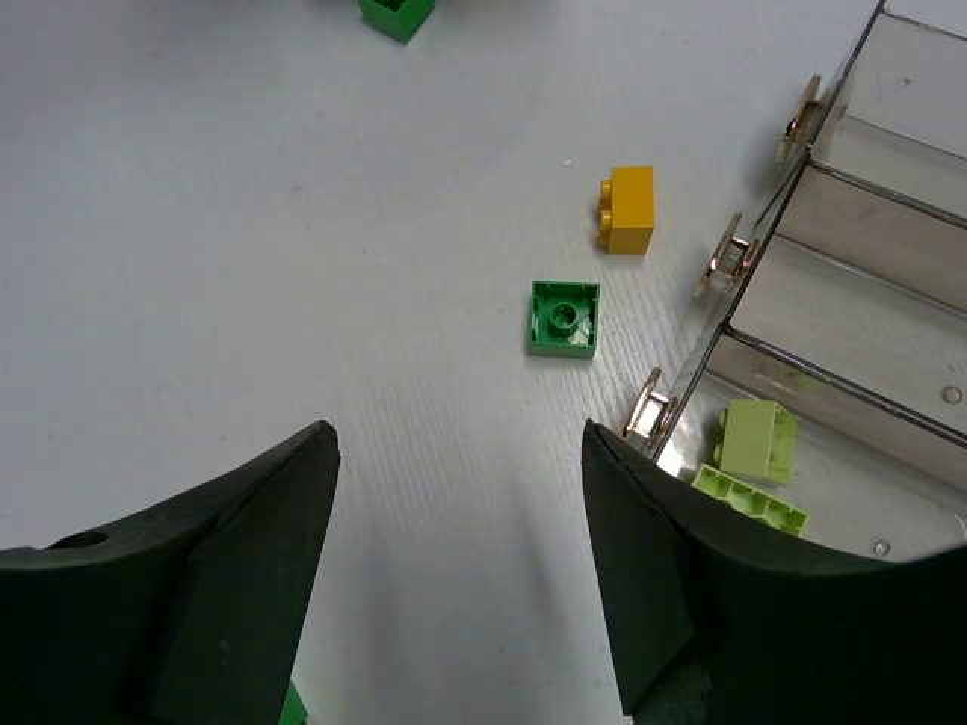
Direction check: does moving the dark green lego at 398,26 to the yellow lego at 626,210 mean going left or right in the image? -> right
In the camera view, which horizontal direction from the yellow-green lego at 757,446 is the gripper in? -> left
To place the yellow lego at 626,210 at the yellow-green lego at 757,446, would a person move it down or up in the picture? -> down
